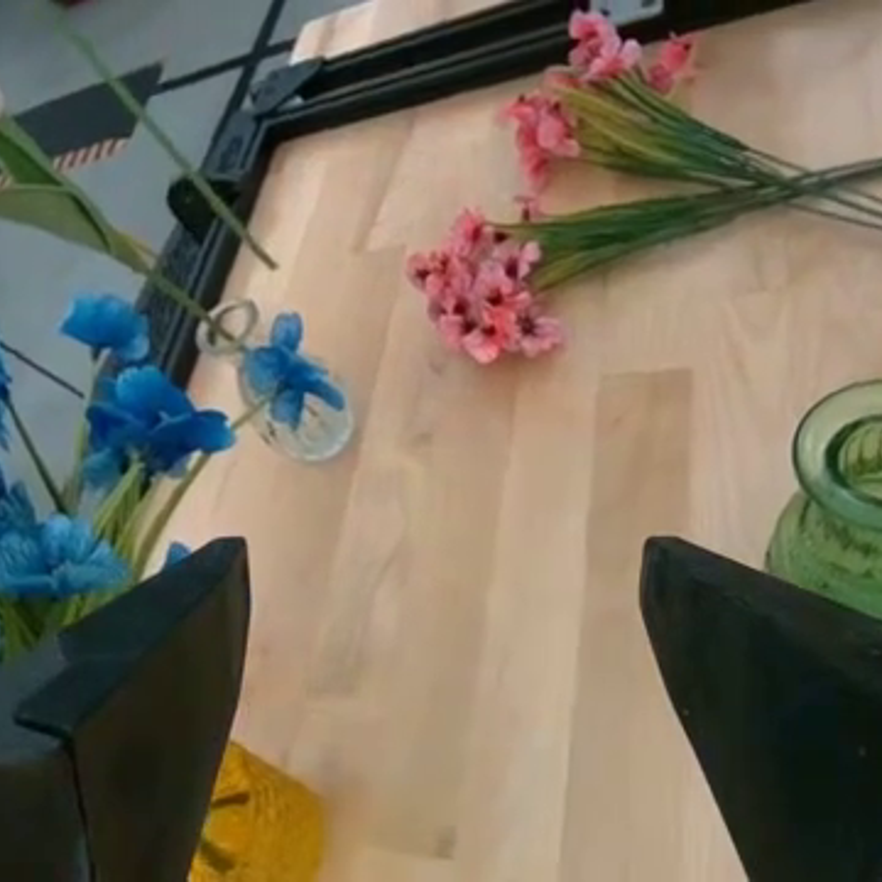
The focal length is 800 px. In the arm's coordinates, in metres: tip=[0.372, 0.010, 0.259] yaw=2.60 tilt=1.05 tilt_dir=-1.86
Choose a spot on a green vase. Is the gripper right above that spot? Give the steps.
Green vase: pixel (875, 444)
Spot straight below the gripper: (678, 878)
Offset right in the picture ≈ 0.091 m
Offset up in the picture ≈ 0.090 m
Picture right, in the arm's axes = (cos(yaw), sin(yaw)) = (cos(2.60), sin(2.60)) = (-0.857, 0.516)
Picture up, in the arm's axes = (-sin(yaw), cos(yaw)) = (-0.516, -0.857)
Move = offset right × picture right + offset up × picture up = 0.091 × (-0.857, 0.516) + 0.090 × (-0.516, -0.857) = (-0.124, -0.030) m
Goal = tip + move = (0.372, 0.010) + (-0.124, -0.030) = (0.248, -0.020) m
Distance to move = √((-0.124)² + (-0.030)²) = 0.128 m
Lined up (within 0.02 m)? 0.128 ≥ 0.02, so no
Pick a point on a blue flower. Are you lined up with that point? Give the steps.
Blue flower: pixel (282, 376)
Spot straight below the gripper: (678, 878)
Offset right in the picture ≈ -0.067 m
Offset up in the picture ≈ 0.111 m
Picture right, in the arm's axes = (cos(yaw), sin(yaw)) = (cos(2.60), sin(2.60)) = (-0.857, 0.516)
Picture up, in the arm's axes = (-sin(yaw), cos(yaw)) = (-0.516, -0.857)
Move = offset right × picture right + offset up × picture up = -0.067 × (-0.857, 0.516) + 0.111 × (-0.516, -0.857) = (0.000, -0.130) m
Goal = tip + move = (0.372, 0.010) + (0.000, -0.130) = (0.372, -0.120) m
Distance to move = √(0.000² + (-0.130)²) = 0.130 m
Lined up (within 0.02 m)? 0.130 ≥ 0.02, so no
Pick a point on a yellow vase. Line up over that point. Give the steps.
Yellow vase: pixel (260, 846)
Spot straight below the gripper: (678, 878)
Offset right in the picture ≈ -0.161 m
Offset up in the picture ≈ 0.015 m
Picture right, in the arm's axes = (cos(yaw), sin(yaw)) = (cos(2.60), sin(2.60)) = (-0.857, 0.516)
Picture up, in the arm's axes = (-sin(yaw), cos(yaw)) = (-0.516, -0.857)
Move = offset right × picture right + offset up × picture up = -0.161 × (-0.857, 0.516) + 0.015 × (-0.516, -0.857) = (0.130, -0.096) m
Goal = tip + move = (0.372, 0.010) + (0.130, -0.096) = (0.502, -0.086) m
Distance to move = √(0.130² + (-0.096)²) = 0.162 m
Lined up before moving (within 0.02 m)? 0.162 ≥ 0.02, so no
